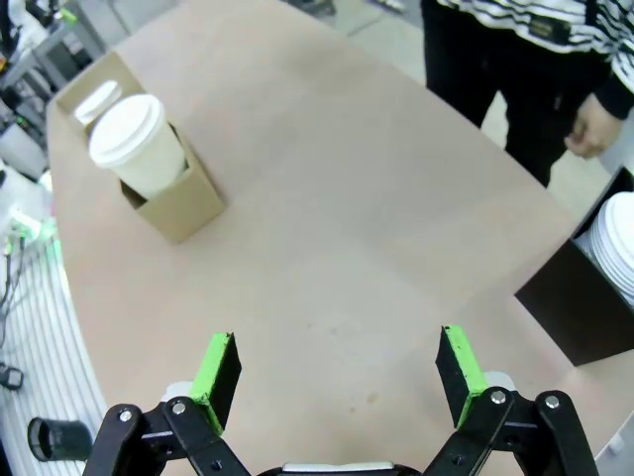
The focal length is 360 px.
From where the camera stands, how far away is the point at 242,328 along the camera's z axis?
15.09 inches

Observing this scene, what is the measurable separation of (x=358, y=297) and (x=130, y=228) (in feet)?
1.10

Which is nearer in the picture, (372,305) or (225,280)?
(372,305)

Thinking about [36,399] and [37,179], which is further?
[37,179]

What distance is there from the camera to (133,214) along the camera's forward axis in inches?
18.96

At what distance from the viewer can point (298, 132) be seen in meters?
0.48

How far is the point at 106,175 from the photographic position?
0.53 meters

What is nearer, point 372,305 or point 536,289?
point 536,289

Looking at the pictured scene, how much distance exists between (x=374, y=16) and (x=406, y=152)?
2.16 meters

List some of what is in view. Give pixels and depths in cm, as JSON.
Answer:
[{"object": "cup", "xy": [139, 139], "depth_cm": 31.3}, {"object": "carrier", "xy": [177, 202], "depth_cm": 39.6}]

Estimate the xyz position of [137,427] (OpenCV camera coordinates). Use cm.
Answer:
(-4.9, 4.9, 8.1)

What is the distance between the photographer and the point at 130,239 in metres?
0.46

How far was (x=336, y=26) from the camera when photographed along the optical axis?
206.1cm

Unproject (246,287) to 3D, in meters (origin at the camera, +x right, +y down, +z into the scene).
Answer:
(-0.080, 0.047, 0.402)

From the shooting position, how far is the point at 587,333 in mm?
251

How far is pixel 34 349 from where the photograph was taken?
1.924 ft

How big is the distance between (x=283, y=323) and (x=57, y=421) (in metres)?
0.49

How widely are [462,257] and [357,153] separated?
0.610 ft
